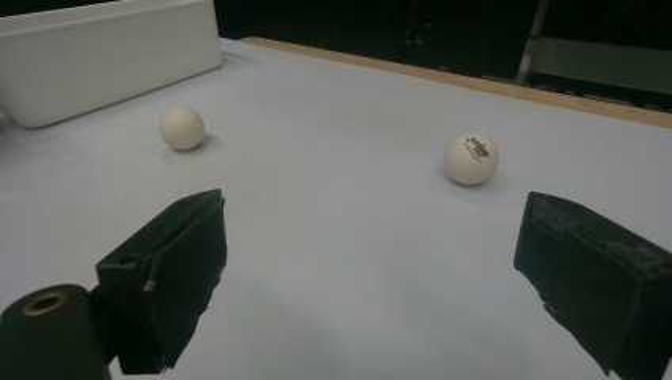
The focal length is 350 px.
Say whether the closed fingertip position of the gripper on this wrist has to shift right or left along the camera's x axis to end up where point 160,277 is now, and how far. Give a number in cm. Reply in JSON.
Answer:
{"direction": "left", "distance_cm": 3.9}

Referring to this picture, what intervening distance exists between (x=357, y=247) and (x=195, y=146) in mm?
204

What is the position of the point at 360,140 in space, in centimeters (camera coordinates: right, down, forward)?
(2.4, -4.8, 33.6)

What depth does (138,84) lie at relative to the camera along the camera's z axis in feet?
1.415

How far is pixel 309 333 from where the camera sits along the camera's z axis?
177mm

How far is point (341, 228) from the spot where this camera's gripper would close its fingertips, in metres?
0.128

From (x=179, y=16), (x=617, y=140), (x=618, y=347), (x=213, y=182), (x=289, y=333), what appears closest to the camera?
(x=618, y=347)

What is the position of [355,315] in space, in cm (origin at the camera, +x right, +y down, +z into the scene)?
(1.1, 6.8, 18.4)

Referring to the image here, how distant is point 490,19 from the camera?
1.739 m

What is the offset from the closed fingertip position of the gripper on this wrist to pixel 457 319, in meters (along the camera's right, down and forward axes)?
(0.055, 0.062, 0.068)

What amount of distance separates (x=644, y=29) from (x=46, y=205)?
6.545 feet

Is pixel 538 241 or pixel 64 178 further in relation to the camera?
pixel 64 178

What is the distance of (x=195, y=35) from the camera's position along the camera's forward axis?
46.8 cm

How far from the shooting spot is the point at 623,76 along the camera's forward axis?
151.3 centimetres

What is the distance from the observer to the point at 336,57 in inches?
24.00

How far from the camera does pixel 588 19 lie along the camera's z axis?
1480mm

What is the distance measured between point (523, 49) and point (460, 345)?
6.045 feet

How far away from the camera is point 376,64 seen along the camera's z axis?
581mm

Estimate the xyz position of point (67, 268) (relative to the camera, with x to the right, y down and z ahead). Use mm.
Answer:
(-169, 50, 216)

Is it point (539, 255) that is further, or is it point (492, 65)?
point (492, 65)

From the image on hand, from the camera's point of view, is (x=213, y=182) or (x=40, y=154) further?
(x=40, y=154)

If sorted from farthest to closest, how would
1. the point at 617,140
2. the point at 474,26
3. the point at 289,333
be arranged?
the point at 474,26, the point at 617,140, the point at 289,333

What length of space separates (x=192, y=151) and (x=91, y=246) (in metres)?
0.126

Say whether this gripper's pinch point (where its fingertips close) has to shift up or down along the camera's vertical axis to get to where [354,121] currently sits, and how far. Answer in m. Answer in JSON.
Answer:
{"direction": "up", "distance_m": 0.080}

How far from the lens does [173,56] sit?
1.493ft

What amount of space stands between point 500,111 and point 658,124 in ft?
0.603

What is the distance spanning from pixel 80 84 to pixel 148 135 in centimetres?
11.0
